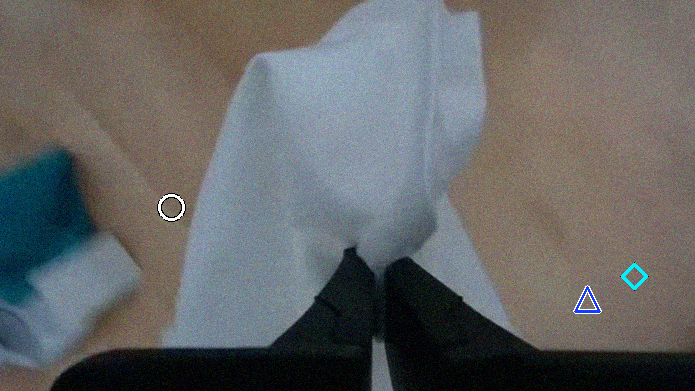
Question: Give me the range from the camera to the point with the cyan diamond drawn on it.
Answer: 24.0 centimetres

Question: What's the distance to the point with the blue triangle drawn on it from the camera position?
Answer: 24.0 centimetres

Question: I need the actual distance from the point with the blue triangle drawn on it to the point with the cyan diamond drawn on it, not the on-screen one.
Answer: 3.1 centimetres

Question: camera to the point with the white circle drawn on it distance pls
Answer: 26.3 centimetres

